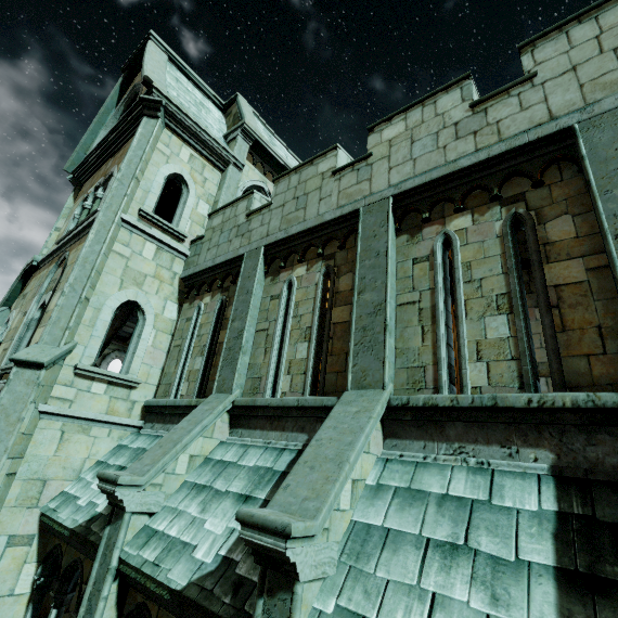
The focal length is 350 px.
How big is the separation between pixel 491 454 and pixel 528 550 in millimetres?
1058

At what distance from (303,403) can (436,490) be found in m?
2.38

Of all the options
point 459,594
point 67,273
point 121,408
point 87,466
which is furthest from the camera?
point 67,273

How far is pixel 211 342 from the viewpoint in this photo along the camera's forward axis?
8.24 m

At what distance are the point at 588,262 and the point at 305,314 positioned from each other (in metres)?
4.26

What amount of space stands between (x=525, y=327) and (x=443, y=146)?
3.37m

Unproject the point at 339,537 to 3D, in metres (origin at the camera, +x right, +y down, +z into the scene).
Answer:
(0.32, 2.36, 3.66)

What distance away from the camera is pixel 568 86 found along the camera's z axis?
4732 mm

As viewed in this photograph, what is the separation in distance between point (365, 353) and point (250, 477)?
8.10 feet

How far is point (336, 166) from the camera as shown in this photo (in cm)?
750

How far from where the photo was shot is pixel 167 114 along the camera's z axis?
10.4 meters

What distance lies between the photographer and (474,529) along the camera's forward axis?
3196mm

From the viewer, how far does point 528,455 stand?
3.64 metres

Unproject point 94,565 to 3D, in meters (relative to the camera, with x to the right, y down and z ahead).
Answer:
(-3.00, 3.59, 4.97)

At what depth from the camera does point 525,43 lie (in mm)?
5438

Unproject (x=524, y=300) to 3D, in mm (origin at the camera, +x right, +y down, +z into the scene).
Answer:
(2667, -103, 4284)

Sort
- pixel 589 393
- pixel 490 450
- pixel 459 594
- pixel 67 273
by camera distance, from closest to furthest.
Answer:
pixel 459 594 < pixel 589 393 < pixel 490 450 < pixel 67 273

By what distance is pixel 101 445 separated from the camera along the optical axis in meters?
7.95

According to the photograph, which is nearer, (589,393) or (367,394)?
(589,393)

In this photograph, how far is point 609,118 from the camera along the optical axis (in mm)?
4185

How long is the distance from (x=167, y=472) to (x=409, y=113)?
7697 mm

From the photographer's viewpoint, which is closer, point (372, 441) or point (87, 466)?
point (372, 441)

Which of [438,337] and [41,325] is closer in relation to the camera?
[438,337]
